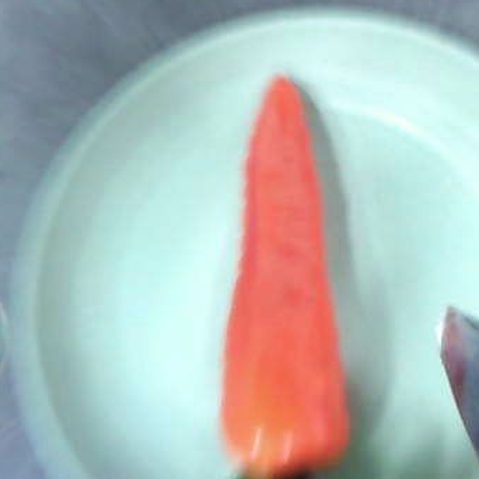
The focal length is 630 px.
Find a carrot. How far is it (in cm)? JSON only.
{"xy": [286, 289], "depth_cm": 19.7}
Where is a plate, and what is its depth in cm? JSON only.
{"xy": [130, 275], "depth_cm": 24.8}
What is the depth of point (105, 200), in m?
0.26
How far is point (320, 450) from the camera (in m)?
0.18
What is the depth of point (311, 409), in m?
0.18
